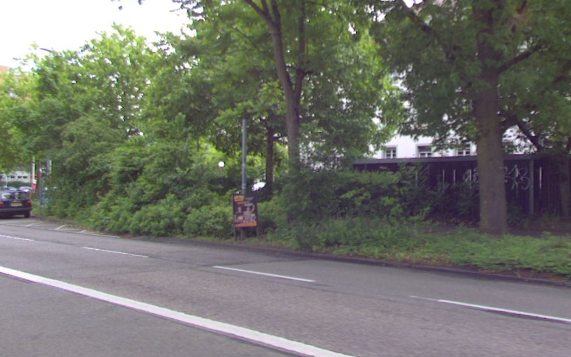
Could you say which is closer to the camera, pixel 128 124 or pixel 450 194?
pixel 450 194

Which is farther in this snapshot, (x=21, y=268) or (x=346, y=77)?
(x=346, y=77)

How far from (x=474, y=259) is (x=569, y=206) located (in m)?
10.2

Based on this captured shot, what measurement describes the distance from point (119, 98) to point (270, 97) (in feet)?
81.6

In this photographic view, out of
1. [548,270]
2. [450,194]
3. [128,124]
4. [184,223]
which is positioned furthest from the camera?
[128,124]

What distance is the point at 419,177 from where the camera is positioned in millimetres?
21703

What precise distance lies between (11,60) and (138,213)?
3545cm

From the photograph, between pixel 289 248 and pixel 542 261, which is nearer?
pixel 542 261

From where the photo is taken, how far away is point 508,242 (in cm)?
1133

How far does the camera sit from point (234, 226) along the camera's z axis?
661 inches

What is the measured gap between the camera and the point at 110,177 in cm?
2404

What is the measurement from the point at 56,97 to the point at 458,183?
20942 mm

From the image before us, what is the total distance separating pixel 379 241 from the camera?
501 inches

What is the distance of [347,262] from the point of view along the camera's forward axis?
1254 cm

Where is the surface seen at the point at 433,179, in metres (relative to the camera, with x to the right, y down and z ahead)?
(6.00, 0.05, 22.98)

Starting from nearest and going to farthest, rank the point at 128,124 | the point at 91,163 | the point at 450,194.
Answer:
1. the point at 450,194
2. the point at 91,163
3. the point at 128,124

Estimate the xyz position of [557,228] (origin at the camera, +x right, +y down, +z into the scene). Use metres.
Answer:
(8.73, 1.57, 17.92)

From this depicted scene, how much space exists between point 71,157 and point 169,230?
31.4 feet

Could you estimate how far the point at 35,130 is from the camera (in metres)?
30.3

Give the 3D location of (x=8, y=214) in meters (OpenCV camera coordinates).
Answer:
(-13.39, 1.66, 29.73)

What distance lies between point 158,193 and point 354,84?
1380cm

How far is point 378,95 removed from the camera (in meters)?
26.7

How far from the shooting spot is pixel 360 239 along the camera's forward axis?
1294 cm
